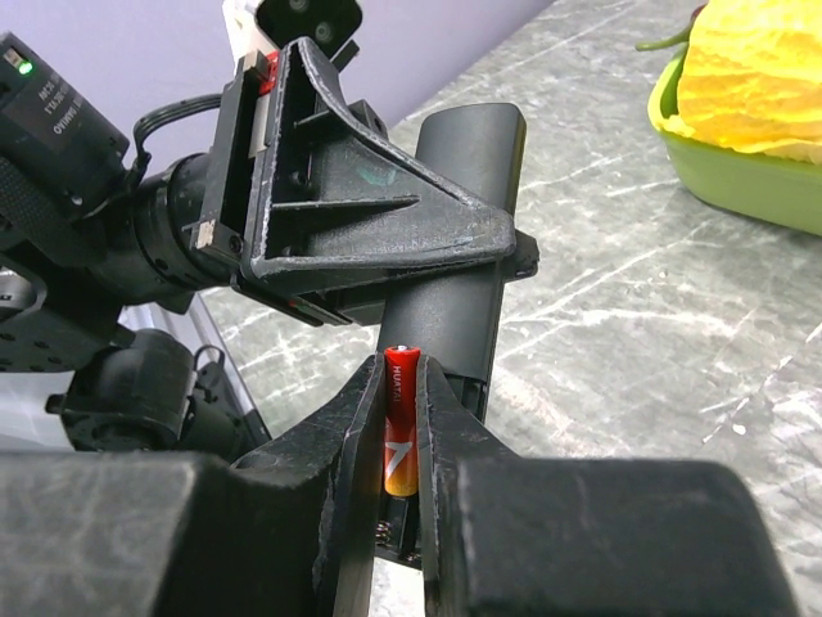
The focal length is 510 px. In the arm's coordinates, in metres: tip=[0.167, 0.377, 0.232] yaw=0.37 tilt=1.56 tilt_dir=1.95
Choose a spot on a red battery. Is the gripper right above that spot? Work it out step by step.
Red battery: at (401, 359)
Going straight down, the gripper lands at: (553, 545)
Error right in the image ≈ 0.005 m (as if seen from straight overhead; perspective puts the point's pixel left of the landing spot)
Error up in the image ≈ -0.004 m
Image right, in the arm's axes = (cos(yaw), sin(yaw)) = (cos(0.37), sin(0.37)) = (0.932, 0.362)
Image up, in the arm's axes = (-sin(yaw), cos(yaw)) = (-0.362, 0.932)
Move = error right × image right + error up × image up = 0.005 × (0.932, 0.362) + (-0.004) × (-0.362, 0.932) = (0.006, -0.002) m
New position = tip + move = (0.167, 0.377) + (0.006, -0.002) = (0.173, 0.375) m
Distance to move = √(0.006² + (-0.002)²) = 0.006 m
Lined up (within 0.02 m)? 0.006 < 0.02, so yes
